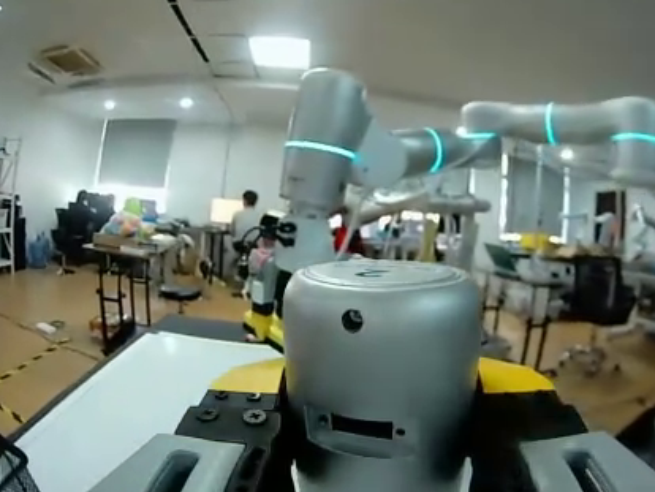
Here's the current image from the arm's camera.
What distance separates the spot at (571, 116) from the camera?
[A] 2.3 meters
[B] 1.1 meters
[C] 0.5 meters
Answer: C
distance from camera to the spot at (127, 211)?
[A] 2.1 meters
[B] 3.5 meters
Answer: A
Let me know whether the spot at (394, 30) is farther from the camera than 5.1 meters.
[A] No
[B] Yes
Answer: A
From where the camera stands, is the spot at (587, 272) or the spot at (454, 461) closer?
[A] the spot at (454, 461)
[B] the spot at (587, 272)
Answer: A
How far is the spot at (396, 90) from me, looking through this camera?
[A] 3.7 meters
[B] 7.5 meters
Answer: A
